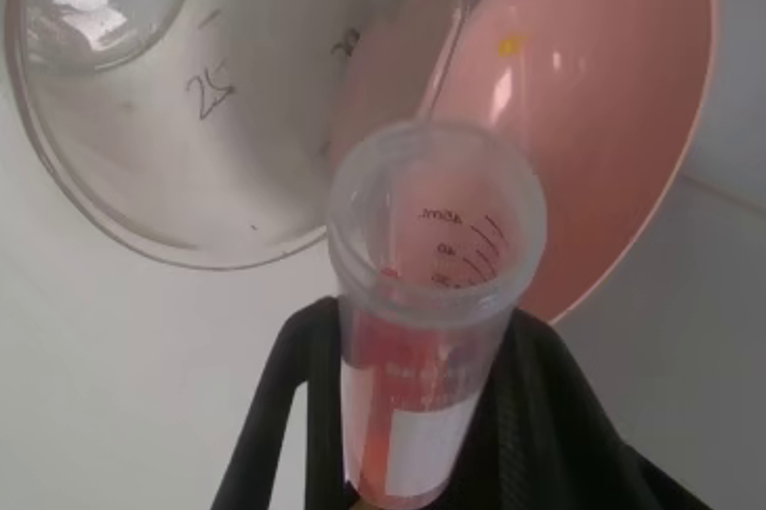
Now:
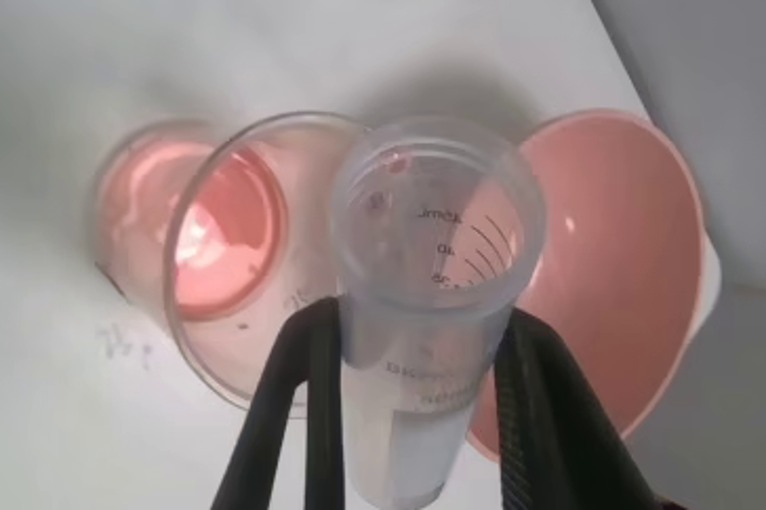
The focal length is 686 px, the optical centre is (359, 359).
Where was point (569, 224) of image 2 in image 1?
[555, 60]
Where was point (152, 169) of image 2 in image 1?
out of view
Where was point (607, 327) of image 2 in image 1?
[561, 195]
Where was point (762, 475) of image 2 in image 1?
[627, 359]
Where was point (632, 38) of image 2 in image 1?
out of view
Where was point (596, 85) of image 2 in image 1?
out of view
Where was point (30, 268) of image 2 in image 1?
out of view
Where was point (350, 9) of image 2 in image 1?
out of view
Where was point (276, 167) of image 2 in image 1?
out of view
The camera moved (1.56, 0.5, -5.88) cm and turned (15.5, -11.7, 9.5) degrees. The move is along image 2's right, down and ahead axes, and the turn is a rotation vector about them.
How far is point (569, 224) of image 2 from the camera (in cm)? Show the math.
In image 1: (555, 60)
Lens distortion: small
With the camera's turn undone = (555, 60) rotated by (-15.5, 11.7, -9.5) degrees = (656, 210)
Disparity in x = 656 - 569 = 87 px
Pixels from centre = 656 - 359 = 297 px
Depth = (focal length * move right - pixels from centre * move ahead) / disparity = (686 * 1.56 - 297 * (-5.88)) / 87 = (1070.16 - (-1746.36)) / 87 = 2816.52 / 87 = 32.4 cm
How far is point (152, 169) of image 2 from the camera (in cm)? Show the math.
In image 1: out of view, so can't triangulate
Depth by eye ≈ 24.8 cm
